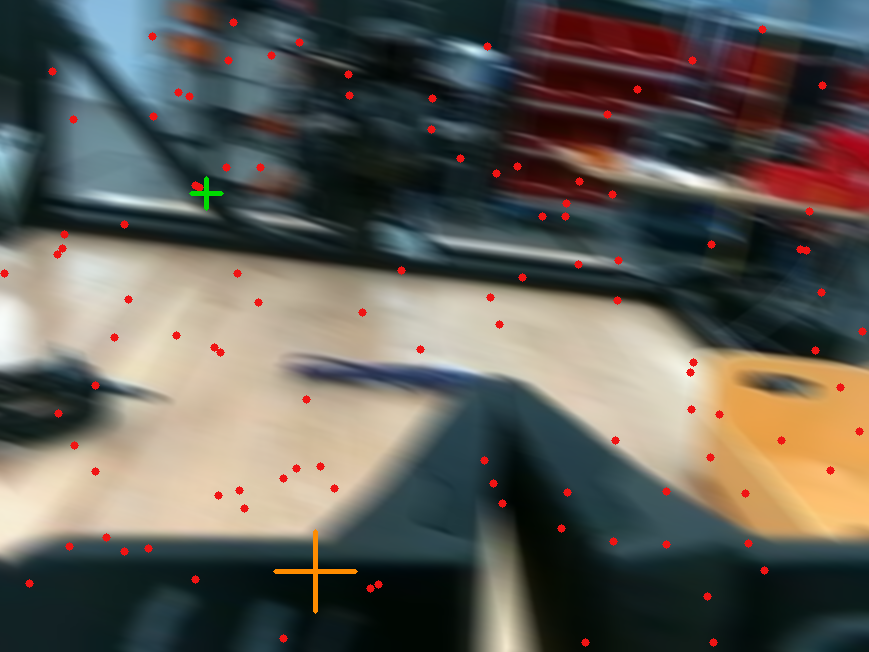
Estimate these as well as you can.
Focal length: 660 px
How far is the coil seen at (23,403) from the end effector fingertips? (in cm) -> That's about 35.2cm.
